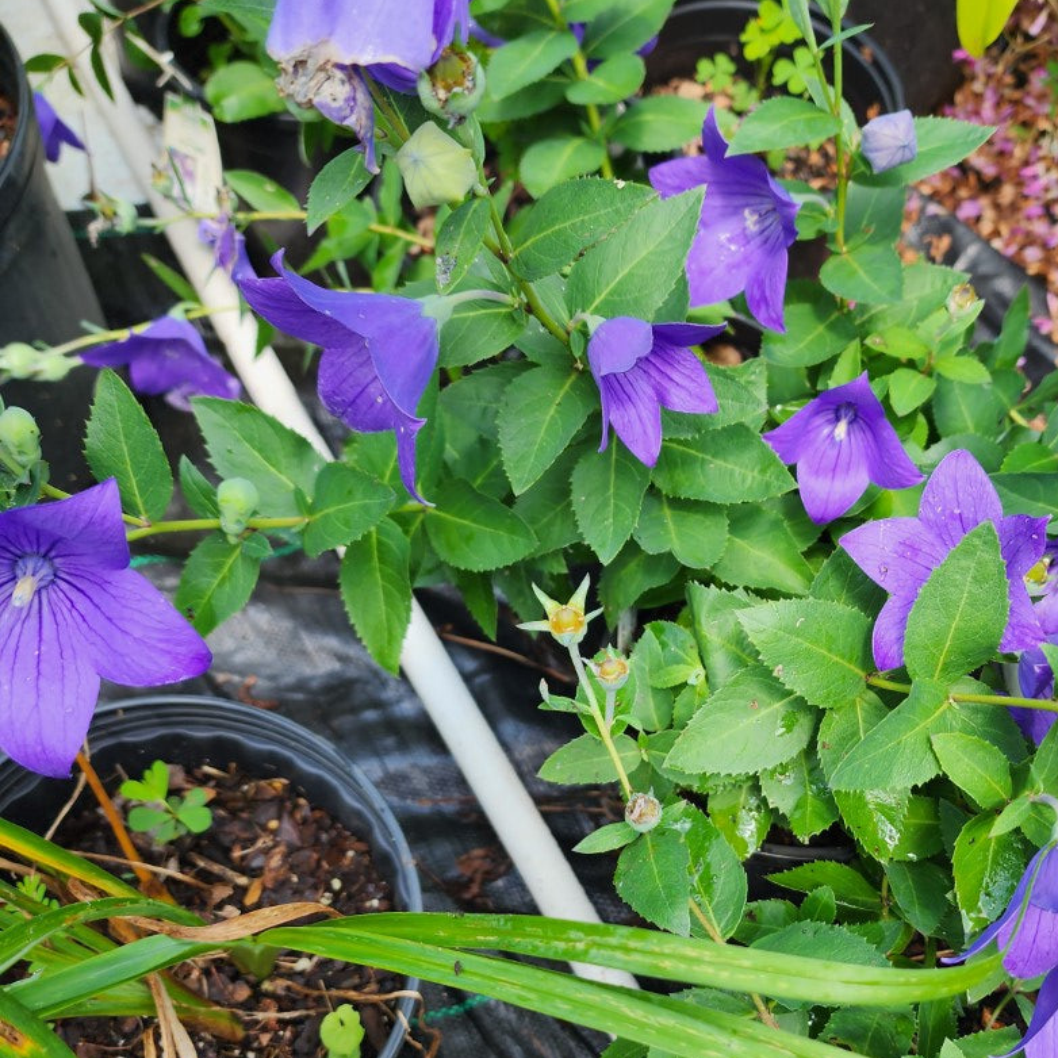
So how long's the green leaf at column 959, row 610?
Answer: 1.6 inches
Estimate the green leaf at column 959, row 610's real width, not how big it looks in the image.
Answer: 0.9 inches
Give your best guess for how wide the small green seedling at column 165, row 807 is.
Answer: 1.3 inches
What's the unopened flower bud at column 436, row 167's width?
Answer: 0.8 inches
